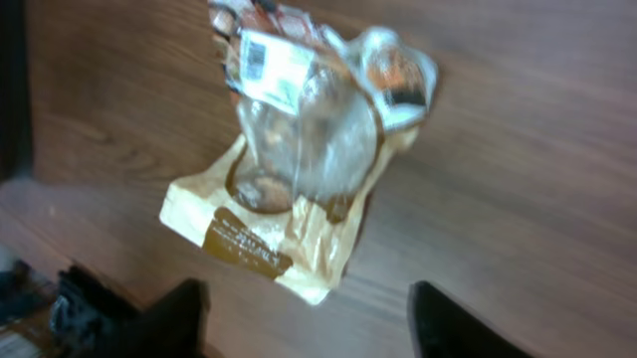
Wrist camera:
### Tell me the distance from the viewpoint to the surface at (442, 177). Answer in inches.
8.2 in

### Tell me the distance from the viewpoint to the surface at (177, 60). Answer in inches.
10.8 in

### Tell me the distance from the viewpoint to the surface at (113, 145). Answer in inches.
13.1 in

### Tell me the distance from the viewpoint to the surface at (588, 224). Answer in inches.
7.2 in

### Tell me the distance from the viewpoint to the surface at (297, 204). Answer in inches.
8.8 in

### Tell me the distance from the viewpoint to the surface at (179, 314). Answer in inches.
2.9 in

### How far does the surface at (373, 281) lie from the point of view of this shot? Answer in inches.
9.7 in

